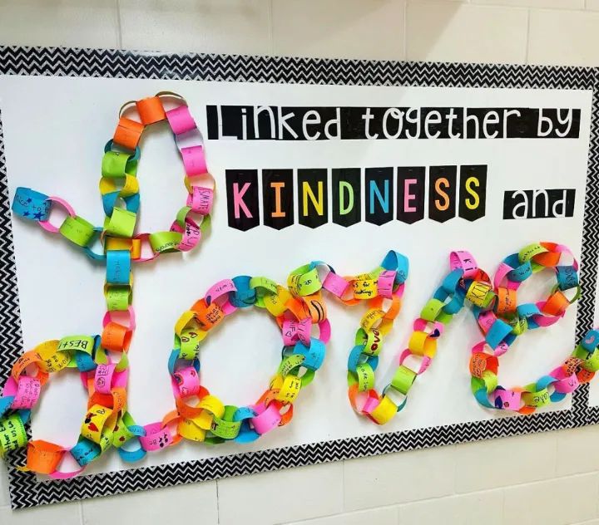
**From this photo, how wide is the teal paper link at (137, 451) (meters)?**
0.07m.

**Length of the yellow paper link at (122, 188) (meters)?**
0.10m.

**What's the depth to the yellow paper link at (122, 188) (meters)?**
2.13m.

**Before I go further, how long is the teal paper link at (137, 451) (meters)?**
0.11m.

